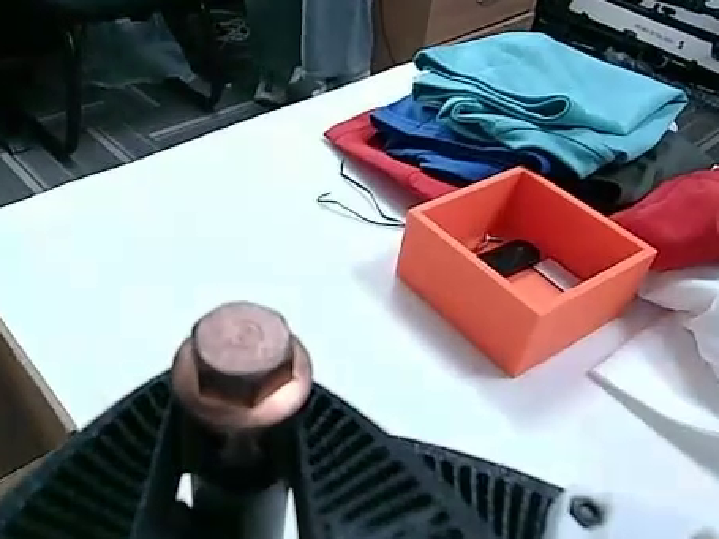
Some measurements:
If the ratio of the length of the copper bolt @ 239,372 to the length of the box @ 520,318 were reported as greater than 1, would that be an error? Yes.
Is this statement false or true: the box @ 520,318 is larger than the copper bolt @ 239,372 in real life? True.
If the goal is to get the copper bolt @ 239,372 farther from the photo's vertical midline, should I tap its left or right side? Right.
